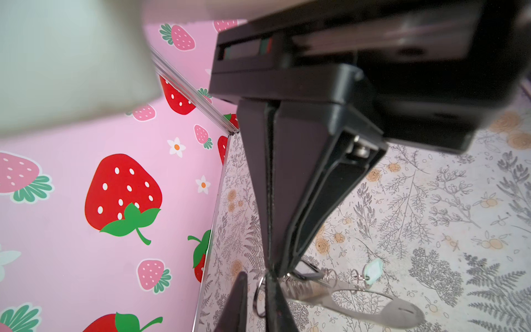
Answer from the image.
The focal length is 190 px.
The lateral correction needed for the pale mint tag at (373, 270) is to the right.
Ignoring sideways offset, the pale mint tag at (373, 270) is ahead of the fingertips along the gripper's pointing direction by 0.161 meters.
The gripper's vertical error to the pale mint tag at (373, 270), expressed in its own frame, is 0.205 meters down.
